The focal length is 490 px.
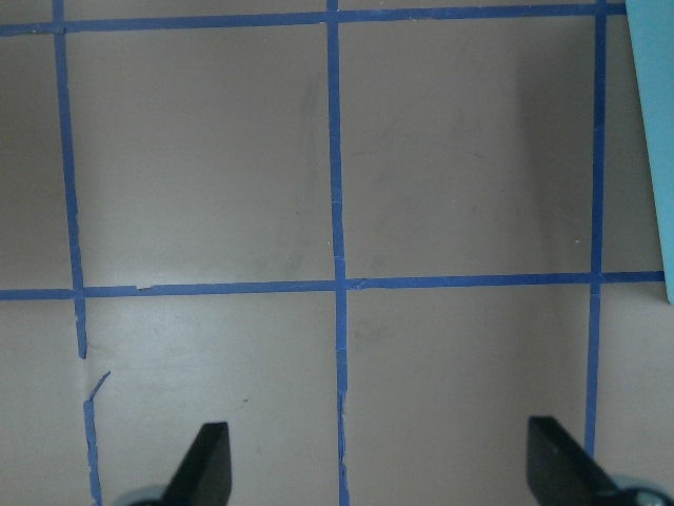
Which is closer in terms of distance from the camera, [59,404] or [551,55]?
[551,55]

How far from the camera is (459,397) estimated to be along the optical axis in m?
0.476

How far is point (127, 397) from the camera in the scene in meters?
0.475

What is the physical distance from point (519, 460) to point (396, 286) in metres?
0.216

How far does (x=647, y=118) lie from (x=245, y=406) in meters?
0.456

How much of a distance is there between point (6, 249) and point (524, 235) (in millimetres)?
486

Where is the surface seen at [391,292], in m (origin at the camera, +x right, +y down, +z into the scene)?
(0.050, 0.036, 0.463)

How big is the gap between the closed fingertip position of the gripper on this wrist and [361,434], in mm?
341

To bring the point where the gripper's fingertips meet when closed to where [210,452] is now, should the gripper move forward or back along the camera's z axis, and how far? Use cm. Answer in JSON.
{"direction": "back", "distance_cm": 3.4}

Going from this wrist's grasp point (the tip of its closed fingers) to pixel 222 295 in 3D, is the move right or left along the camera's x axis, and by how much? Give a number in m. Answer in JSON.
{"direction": "left", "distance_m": 0.122}

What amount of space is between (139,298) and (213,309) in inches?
2.76

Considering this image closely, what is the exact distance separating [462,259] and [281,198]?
0.586ft

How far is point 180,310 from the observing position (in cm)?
46.4

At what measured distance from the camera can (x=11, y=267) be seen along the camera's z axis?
1.505 ft

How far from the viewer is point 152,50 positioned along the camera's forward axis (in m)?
0.435

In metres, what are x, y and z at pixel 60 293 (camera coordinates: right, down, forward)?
(-0.263, 0.037, 0.462)

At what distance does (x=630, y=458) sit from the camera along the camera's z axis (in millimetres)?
485

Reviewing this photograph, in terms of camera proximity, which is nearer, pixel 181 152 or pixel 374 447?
pixel 181 152

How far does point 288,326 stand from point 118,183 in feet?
0.671

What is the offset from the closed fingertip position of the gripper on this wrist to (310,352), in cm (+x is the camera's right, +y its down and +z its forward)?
(-3.9, 3.6, 31.0)

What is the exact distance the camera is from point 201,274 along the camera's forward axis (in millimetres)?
460

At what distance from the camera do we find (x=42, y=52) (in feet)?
1.428

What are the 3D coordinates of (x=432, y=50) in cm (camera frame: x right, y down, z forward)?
(8.4, -18.3, 43.7)

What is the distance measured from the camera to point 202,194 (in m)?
0.451
